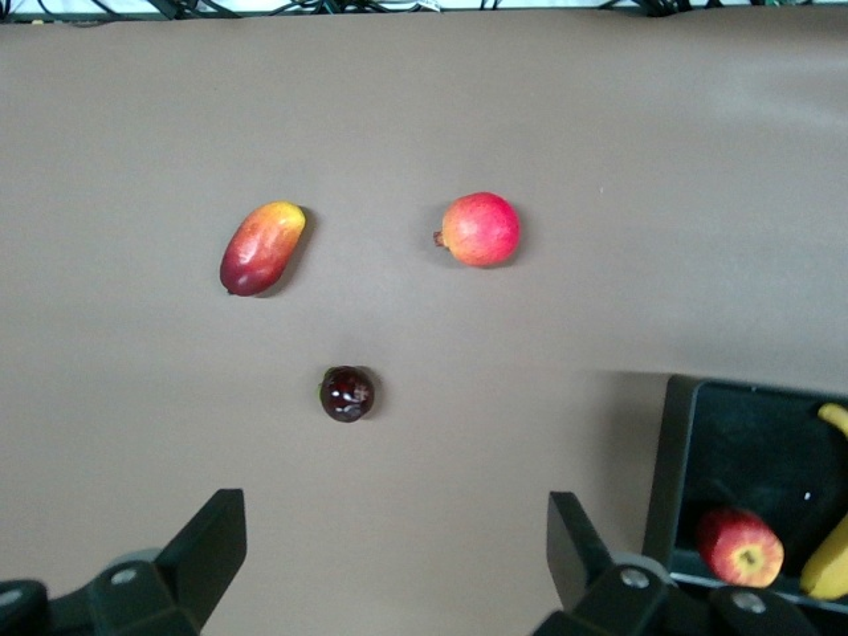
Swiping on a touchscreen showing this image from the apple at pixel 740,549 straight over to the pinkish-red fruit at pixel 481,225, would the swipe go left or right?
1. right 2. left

2.

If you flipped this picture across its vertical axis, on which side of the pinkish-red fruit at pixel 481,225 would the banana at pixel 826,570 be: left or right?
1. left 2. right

1.

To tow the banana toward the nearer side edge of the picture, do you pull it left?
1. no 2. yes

1.

